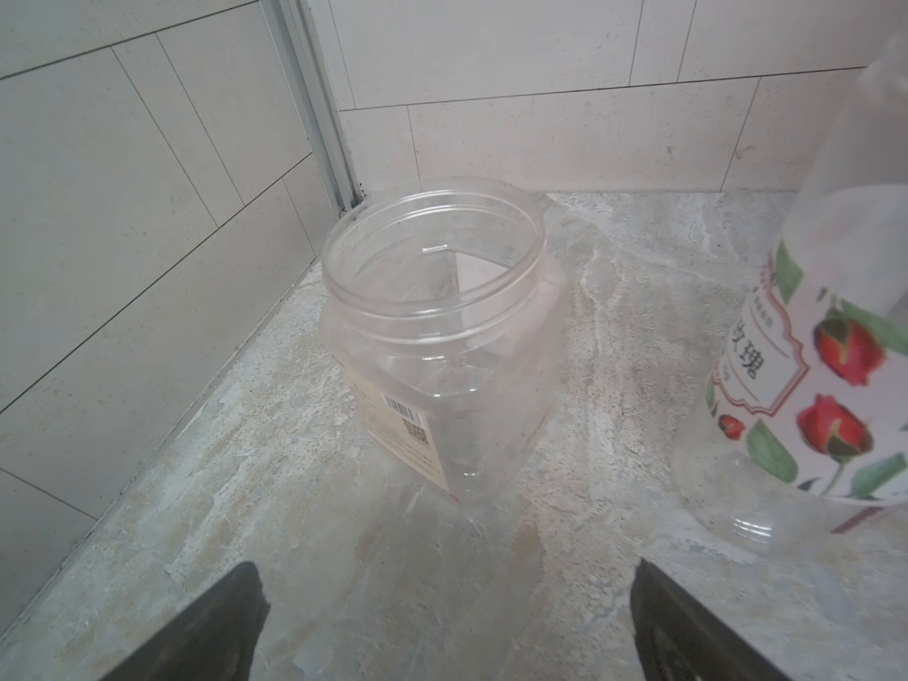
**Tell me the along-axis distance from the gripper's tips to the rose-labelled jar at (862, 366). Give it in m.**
0.016 m

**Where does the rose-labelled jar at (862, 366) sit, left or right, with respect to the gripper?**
Right

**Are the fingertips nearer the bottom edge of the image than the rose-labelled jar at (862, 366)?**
Yes

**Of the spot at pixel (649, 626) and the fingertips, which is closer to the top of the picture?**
The fingertips

